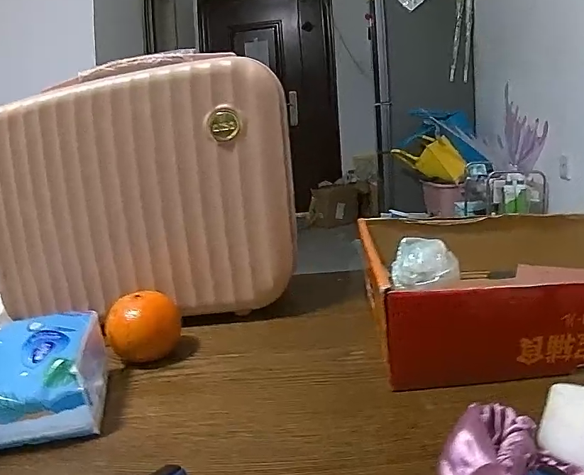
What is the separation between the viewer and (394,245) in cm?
53.2

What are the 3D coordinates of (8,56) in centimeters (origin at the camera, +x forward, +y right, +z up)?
(245.6, -152.6, 103.2)

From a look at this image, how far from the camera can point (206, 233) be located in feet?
1.499

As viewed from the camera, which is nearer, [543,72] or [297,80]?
[543,72]

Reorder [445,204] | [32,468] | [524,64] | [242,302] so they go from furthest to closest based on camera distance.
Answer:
1. [445,204]
2. [524,64]
3. [242,302]
4. [32,468]

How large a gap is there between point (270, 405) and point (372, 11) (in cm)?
294.5

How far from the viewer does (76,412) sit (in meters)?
0.303

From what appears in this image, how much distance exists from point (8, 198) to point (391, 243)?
0.379 meters

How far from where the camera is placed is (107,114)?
17.11 inches

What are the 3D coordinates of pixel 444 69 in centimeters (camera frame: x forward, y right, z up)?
(284.6, 83.0, 98.2)

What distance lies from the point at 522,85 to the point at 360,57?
8.574ft

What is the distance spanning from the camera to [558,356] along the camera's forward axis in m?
0.316

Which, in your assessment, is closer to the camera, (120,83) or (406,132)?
(120,83)

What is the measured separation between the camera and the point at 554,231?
518mm

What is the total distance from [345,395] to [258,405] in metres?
0.057

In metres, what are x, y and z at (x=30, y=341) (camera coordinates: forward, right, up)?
(0.330, -0.182, -0.063)

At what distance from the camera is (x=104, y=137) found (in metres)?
0.439

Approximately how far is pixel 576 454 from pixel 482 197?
1.952m

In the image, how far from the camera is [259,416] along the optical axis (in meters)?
0.320

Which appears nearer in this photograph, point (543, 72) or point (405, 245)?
point (405, 245)

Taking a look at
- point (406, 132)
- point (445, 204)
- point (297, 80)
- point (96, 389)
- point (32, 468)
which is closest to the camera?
point (32, 468)

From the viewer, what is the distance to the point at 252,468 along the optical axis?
26.9 cm

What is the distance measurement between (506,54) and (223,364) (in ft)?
7.712
